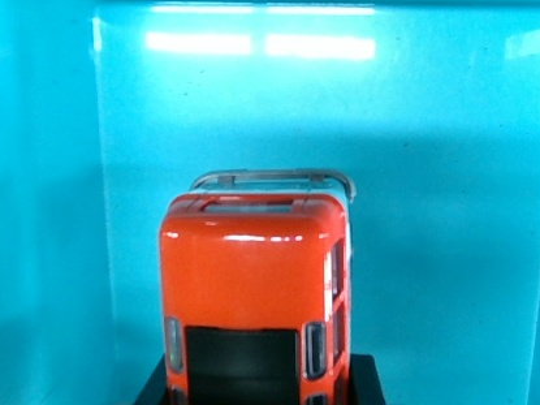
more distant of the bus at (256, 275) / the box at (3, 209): The box
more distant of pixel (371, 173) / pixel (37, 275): Pixel (371, 173)
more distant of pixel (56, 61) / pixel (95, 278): Pixel (95, 278)
